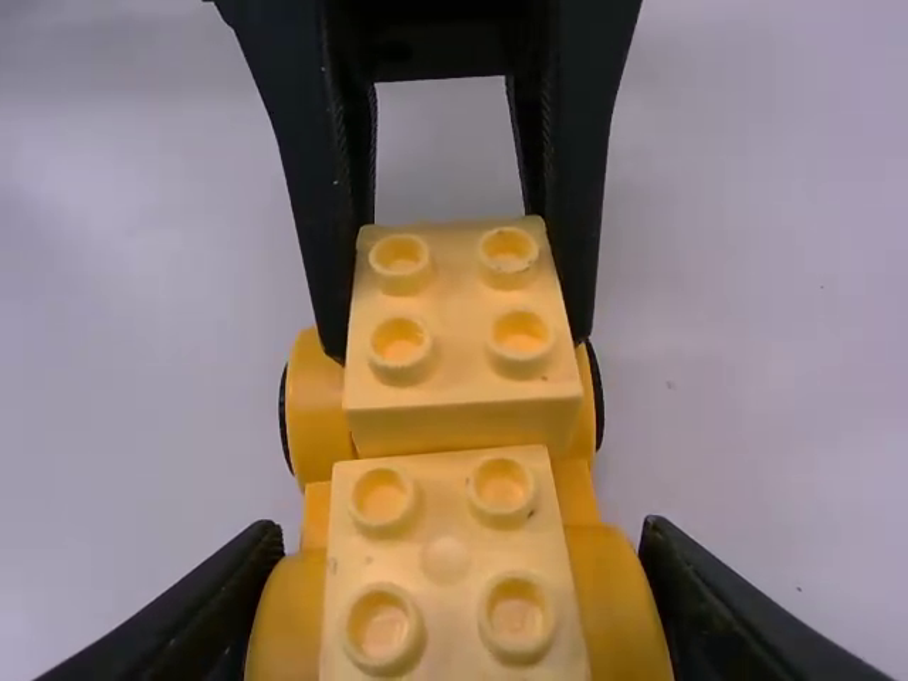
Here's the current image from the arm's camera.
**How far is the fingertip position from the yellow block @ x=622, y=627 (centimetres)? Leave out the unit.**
3.1

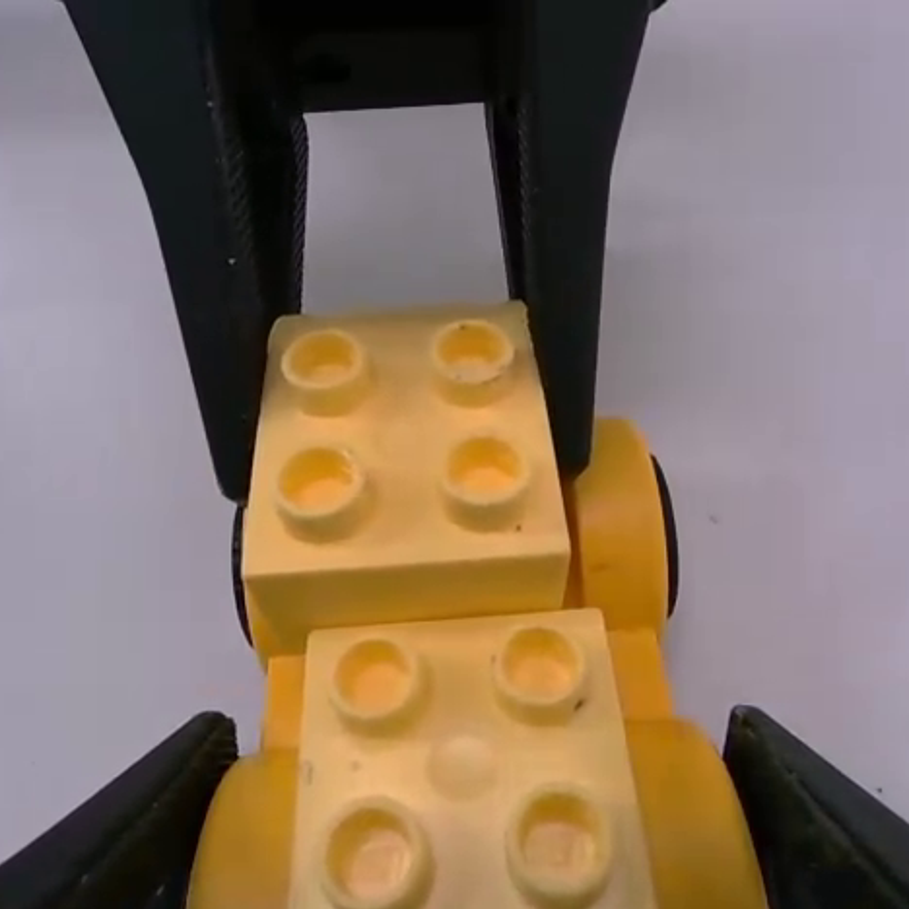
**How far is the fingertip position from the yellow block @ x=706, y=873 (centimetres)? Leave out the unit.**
3.2

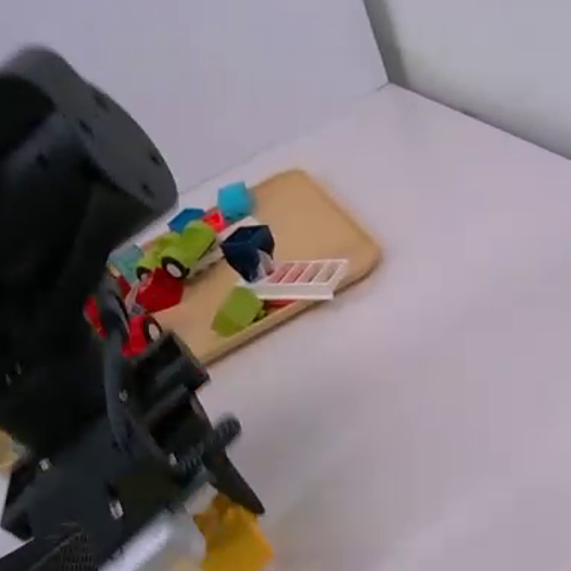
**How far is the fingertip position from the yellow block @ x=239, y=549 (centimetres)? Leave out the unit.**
21.1

